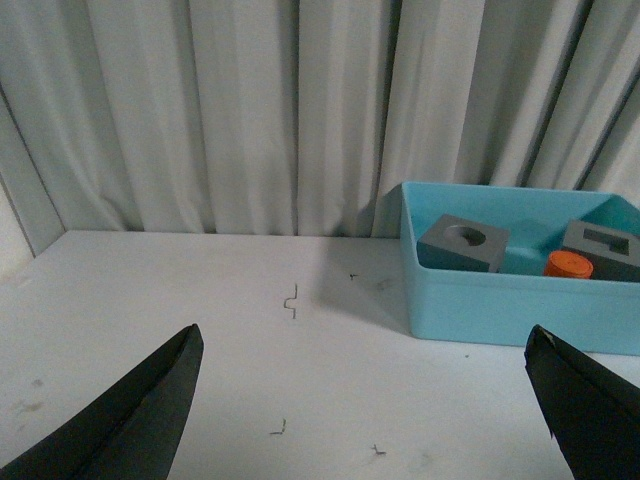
Project the fingertip-to-orange cylinder vector onto the approach axis: how long is it (centimetres)? Answer in JSON.

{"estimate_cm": 30.5}

How far apart sideways are the gripper tips and the orange cylinder, and in what direction (centimetres)? Answer in JSON. Count right as positive.

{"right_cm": 27.8}

find the forward offset of the round-recess cube from the fingertips along the tool axis
I need it in centimetres. Answer in JSON.

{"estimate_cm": 34.9}

Is the round-recess cube left or right of the gripper, and by how much (centimetres)? Answer in JSON. Use signs: + is right.

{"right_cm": 16.7}

